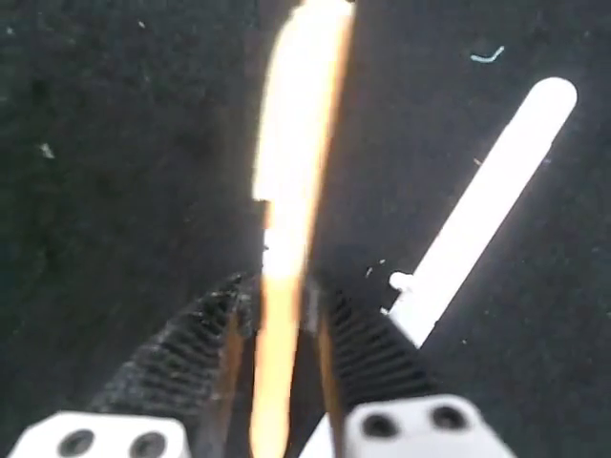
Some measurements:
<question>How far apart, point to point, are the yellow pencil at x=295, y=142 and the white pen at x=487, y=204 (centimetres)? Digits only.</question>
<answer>5.7</answer>
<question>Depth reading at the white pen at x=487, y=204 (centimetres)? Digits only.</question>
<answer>12.3</answer>
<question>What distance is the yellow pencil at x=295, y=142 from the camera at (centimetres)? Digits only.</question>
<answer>11.3</answer>
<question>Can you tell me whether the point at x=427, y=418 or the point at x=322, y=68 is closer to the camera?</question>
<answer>point at x=427, y=418</answer>
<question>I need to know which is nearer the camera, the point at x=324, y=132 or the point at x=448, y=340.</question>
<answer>point at x=324, y=132</answer>
